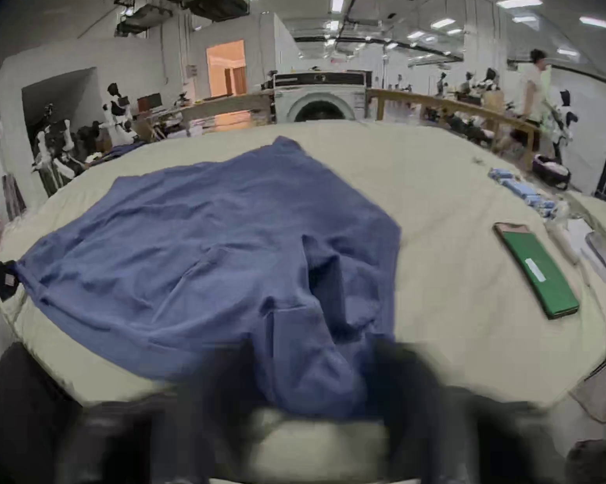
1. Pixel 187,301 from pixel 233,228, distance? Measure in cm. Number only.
12.7
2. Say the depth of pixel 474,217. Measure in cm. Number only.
26.2
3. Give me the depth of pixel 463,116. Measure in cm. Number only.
340.3
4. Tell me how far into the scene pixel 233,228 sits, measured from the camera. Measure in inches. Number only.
9.8
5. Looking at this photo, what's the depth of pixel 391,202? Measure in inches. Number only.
11.7
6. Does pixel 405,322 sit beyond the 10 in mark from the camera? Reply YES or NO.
NO
